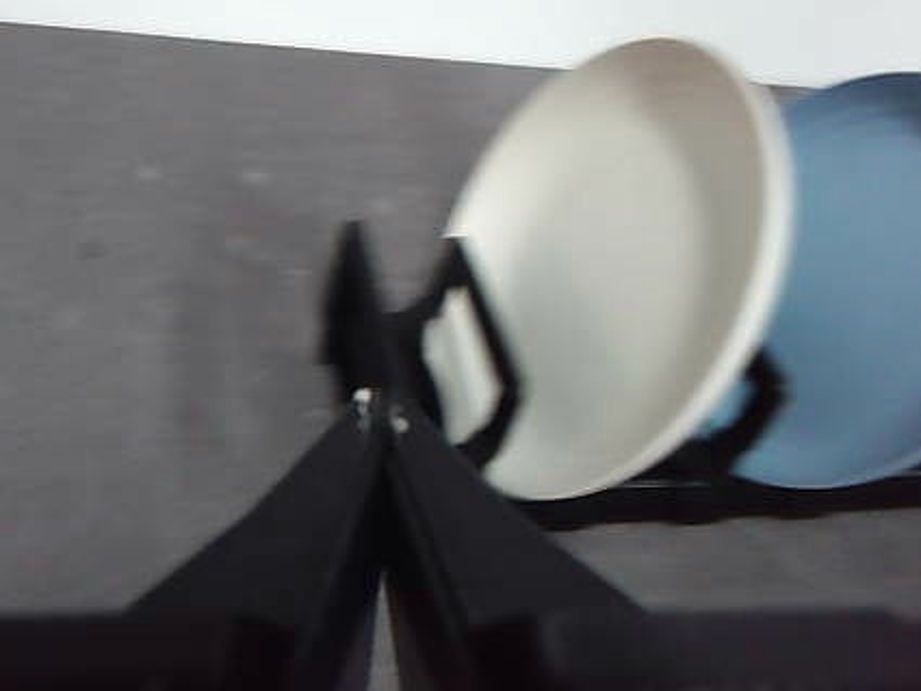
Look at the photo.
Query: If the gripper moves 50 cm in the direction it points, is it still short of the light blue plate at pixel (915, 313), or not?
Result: No.
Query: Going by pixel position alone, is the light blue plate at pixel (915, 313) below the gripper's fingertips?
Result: No.
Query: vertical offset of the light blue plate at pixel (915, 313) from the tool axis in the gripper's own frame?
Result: Down 11.2 cm.
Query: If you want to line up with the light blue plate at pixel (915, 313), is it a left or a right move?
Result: Right.
